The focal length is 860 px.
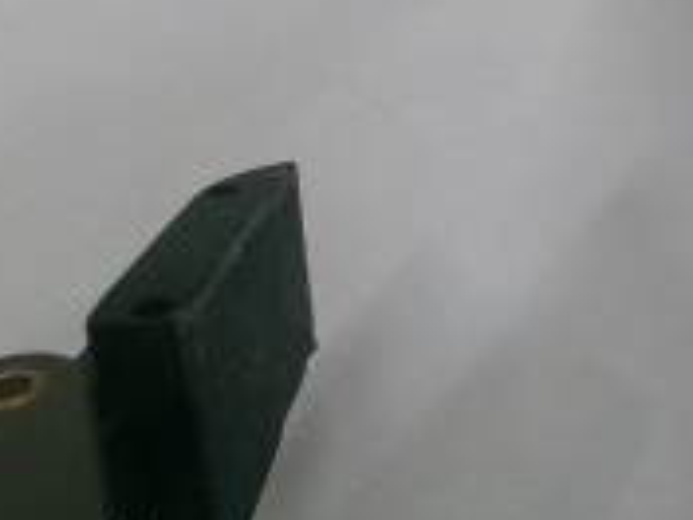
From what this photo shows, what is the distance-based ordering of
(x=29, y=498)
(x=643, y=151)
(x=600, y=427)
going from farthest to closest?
(x=643, y=151), (x=600, y=427), (x=29, y=498)

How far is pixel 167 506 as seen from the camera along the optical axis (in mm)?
81

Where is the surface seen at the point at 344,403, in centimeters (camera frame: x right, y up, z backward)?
(0.0, -2.0, -12.1)

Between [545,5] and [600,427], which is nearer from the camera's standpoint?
[600,427]

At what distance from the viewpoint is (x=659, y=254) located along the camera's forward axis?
0.128 meters

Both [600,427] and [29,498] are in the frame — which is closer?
[29,498]

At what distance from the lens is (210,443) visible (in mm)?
79

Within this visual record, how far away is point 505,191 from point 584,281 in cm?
2.0

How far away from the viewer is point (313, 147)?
0.464ft

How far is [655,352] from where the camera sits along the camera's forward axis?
0.395 feet

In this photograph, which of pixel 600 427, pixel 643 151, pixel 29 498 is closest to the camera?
pixel 29 498

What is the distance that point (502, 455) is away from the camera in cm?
11.6

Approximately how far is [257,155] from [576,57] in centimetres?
5.8

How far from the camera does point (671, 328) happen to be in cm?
12.2

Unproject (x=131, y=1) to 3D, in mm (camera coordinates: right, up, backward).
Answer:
(-37, 45, -158)

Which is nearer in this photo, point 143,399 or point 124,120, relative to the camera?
point 143,399

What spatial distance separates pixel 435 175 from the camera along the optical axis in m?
0.137

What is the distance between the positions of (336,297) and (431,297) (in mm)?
14

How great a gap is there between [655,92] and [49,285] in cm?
10.2

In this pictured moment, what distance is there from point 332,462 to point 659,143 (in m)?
0.074

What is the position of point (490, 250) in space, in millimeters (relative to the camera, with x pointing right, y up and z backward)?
(22, 2, -130)

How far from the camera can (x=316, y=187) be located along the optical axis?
13.8 centimetres
